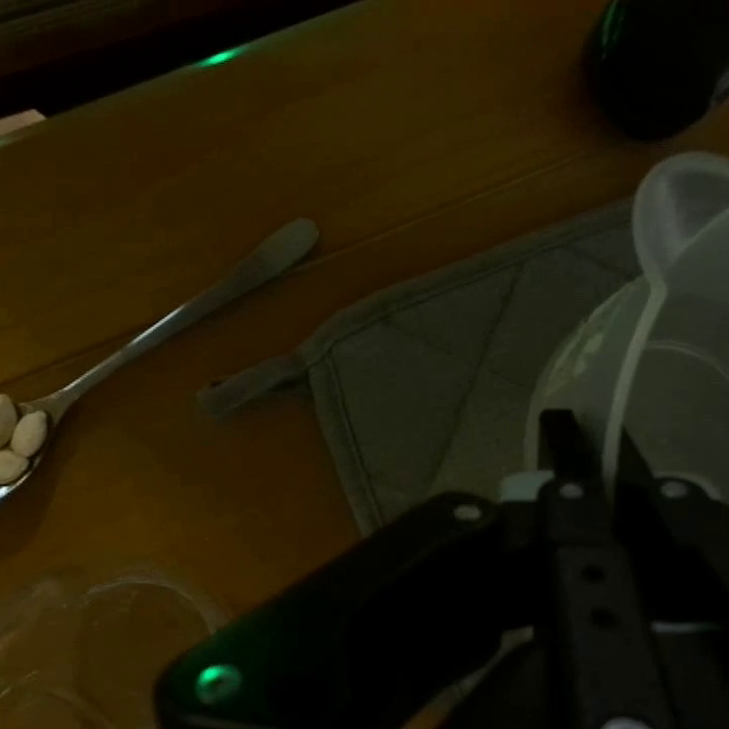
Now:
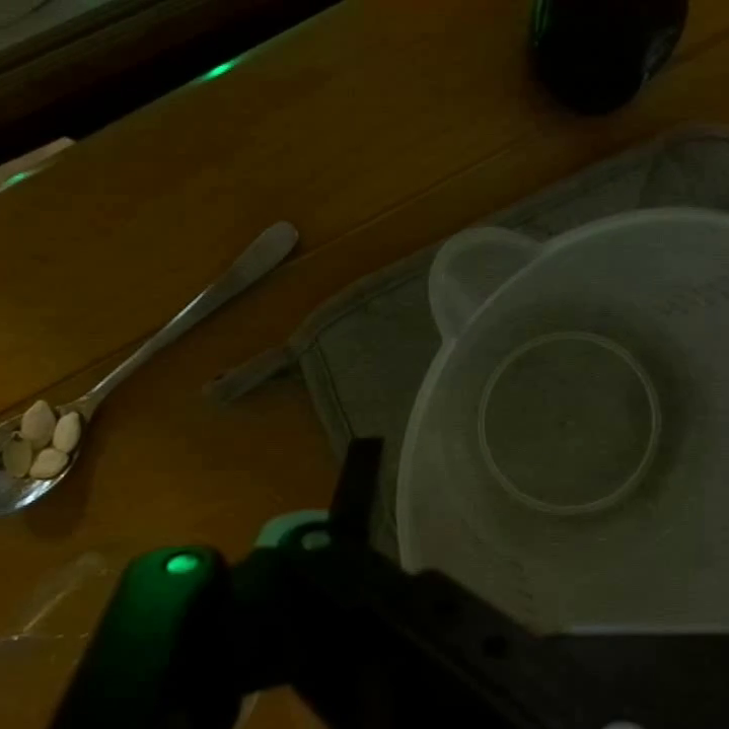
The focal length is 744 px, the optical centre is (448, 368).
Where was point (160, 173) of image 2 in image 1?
[167, 153]
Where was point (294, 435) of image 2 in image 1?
[293, 455]
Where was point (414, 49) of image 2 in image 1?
[460, 50]
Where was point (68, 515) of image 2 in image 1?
[19, 530]
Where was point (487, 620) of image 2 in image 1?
on the gripper
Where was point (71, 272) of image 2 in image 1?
[52, 252]
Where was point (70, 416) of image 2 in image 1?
[35, 415]
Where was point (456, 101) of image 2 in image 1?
[500, 111]
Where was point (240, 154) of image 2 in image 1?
[260, 141]
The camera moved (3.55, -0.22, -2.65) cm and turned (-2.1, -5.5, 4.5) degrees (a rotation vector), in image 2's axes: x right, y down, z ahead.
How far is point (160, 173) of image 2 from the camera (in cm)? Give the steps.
Same point in image 1: (167, 153)
Lens distortion: small
Corrected for the turn = (167, 153) rotated by (2.1, 5.5, -4.5) degrees = (227, 150)
Disparity in x = 227 - 160 = 67 px
Pixels from centre = 227 - 448 = -221 px
Depth = (focal length * move right - pixels from centre * move ahead) / disparity = (744 * 3.55 - (-221) * (-2.65)) / 67 = (2641.2 - 585.65) / 67 = 2055.55 / 67 = 30.7 cm
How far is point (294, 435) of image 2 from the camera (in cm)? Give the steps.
Same point in image 1: (293, 455)
Lens distortion: small
Corrected for the turn = (293, 455) rotated by (2.1, 5.5, -4.5) degrees = (373, 435)
Disparity in x = 373 - 294 = 79 px
Pixels from centre = 373 - 448 = -75 px
Depth = (focal length * move right - pixels from centre * move ahead) / disparity = (744 * 3.55 - (-75) * (-2.65)) / 79 = (2641.2 - 198.75) / 79 = 2442.45 / 79 = 30.9 cm
